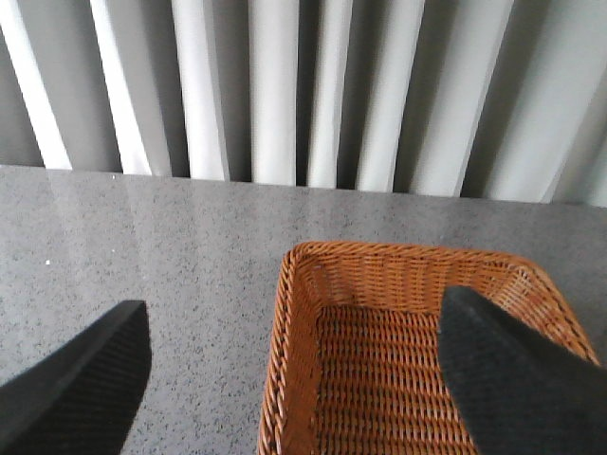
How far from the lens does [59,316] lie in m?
0.452

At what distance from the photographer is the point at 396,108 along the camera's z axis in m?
0.581

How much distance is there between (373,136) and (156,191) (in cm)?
30.0

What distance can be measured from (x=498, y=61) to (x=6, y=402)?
0.596 meters

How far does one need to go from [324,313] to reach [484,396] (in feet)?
1.216

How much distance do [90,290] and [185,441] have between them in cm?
20.0

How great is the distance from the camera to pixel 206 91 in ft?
1.928

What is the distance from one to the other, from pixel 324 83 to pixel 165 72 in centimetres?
20.9

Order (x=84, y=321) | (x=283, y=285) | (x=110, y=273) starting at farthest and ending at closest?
1. (x=110, y=273)
2. (x=84, y=321)
3. (x=283, y=285)

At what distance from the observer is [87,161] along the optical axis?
2.188ft

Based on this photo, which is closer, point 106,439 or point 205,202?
point 106,439

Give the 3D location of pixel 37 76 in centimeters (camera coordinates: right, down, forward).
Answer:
(-32.5, -15.9, 57.2)

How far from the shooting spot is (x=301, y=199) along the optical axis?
0.633 meters

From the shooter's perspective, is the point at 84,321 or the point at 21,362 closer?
the point at 21,362

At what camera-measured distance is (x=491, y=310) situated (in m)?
0.092

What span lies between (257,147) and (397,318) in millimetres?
315

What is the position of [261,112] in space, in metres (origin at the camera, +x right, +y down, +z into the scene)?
(-0.056, -0.124, 0.612)

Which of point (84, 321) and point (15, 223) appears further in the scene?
point (15, 223)

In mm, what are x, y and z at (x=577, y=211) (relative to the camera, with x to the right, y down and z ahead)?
(372, 7, 639)

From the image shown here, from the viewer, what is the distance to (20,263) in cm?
50.8

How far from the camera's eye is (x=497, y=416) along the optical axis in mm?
84

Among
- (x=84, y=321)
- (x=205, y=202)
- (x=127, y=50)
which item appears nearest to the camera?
(x=84, y=321)

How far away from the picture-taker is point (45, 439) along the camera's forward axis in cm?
6.5
